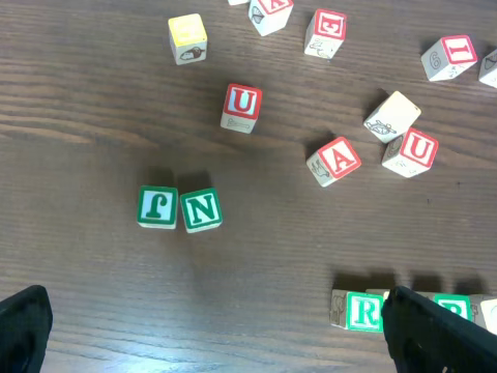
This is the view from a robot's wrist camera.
1. Scanning the photo from right to left, which object comes up first: the red-lettered cube at (x=333, y=161) or the green-lettered cube at (x=156, y=203)?
the red-lettered cube
2. Suppose the image were accidentally flipped horizontally. Would the red-lettered cube at (x=333, y=161) then show up to the left or right of the yellow block at (x=186, y=27)?
left
3. Seen from the wrist camera, should the robot steer its gripper left or right to approach the green-lettered cube at (x=156, y=203)?
left
